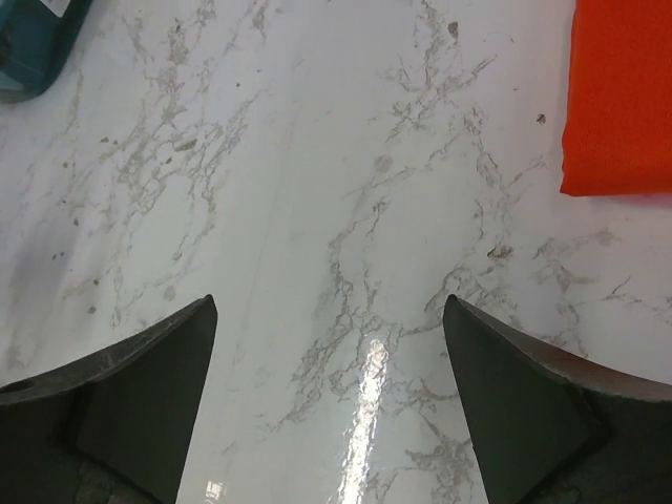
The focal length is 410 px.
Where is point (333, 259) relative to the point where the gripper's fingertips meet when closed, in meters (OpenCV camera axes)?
(0.001, -0.016, 0.121)

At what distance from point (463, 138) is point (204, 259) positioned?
20.7 centimetres

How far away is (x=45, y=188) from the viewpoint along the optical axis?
0.45 metres

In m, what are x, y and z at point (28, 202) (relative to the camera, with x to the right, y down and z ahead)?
(-0.346, -0.058, 0.460)

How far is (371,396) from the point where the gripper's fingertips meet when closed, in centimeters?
10.8

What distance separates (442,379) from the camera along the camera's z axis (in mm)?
220

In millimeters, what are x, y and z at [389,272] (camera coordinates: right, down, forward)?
(33, 12, 250)

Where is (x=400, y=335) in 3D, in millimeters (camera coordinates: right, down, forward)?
(38, 48, 237)

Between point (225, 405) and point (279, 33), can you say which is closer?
point (225, 405)

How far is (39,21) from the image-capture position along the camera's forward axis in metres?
0.48

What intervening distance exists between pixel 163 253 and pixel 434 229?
0.22 meters

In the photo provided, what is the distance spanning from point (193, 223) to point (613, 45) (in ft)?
0.96

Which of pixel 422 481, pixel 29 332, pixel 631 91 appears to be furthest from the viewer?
pixel 29 332

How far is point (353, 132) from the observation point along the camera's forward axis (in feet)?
0.96

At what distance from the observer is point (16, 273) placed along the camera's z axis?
1.409ft

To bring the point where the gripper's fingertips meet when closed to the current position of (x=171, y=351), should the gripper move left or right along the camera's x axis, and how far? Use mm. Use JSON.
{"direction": "left", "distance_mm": 42}

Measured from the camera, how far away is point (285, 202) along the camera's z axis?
300 millimetres

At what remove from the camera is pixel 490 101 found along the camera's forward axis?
25.3 centimetres

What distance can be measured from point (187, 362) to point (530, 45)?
26.5 centimetres

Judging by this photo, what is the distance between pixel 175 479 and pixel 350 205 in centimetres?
19.6

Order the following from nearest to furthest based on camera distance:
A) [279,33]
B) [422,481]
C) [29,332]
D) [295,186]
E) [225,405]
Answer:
[422,481] → [225,405] → [295,186] → [279,33] → [29,332]

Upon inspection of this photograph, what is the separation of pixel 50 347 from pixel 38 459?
381 millimetres

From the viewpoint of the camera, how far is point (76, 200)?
41.9cm

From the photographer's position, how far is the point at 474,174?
244 mm

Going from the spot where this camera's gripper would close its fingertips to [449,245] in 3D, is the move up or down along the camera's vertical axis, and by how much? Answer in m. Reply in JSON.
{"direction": "up", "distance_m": 0.025}

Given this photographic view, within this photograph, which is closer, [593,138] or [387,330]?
[593,138]

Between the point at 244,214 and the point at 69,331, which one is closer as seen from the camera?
the point at 244,214
